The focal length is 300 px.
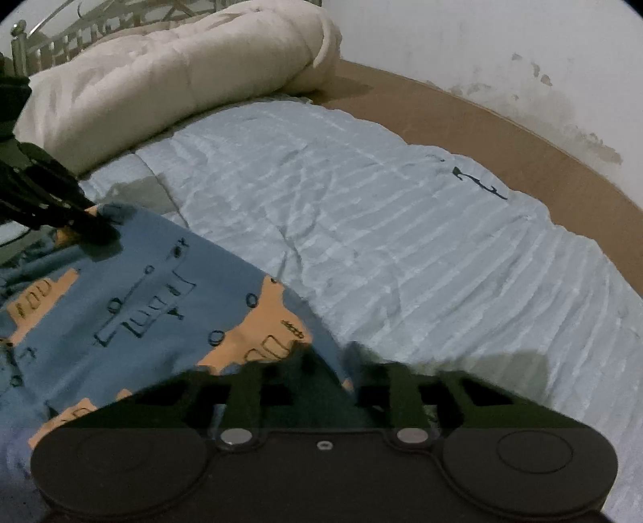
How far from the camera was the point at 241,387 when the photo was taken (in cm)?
7.7

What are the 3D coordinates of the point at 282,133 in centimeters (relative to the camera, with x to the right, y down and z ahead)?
(-6.3, -19.6, 37.6)

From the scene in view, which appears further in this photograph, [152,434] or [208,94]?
[208,94]

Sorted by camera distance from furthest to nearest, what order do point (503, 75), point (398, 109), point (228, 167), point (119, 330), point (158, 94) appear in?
point (503, 75), point (398, 109), point (158, 94), point (228, 167), point (119, 330)

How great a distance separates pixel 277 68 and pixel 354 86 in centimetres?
40.5

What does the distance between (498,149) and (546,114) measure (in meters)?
0.478

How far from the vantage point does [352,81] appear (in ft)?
2.892

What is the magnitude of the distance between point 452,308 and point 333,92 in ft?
2.601

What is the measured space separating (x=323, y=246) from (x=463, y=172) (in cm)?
22.3

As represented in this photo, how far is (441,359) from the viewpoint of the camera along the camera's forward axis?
0.539ft

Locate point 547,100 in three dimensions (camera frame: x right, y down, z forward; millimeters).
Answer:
(746, -597, 680)

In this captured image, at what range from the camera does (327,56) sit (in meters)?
0.585

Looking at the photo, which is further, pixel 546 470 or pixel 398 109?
pixel 398 109

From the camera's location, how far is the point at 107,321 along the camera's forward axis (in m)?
0.144

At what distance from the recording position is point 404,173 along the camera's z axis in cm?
30.9

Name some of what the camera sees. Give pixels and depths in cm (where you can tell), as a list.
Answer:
- rolled cream duvet [169, 81]: 34.9 cm
- metal headboard [52, 44]

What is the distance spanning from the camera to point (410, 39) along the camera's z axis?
0.945 m

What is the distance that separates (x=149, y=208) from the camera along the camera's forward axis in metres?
0.258
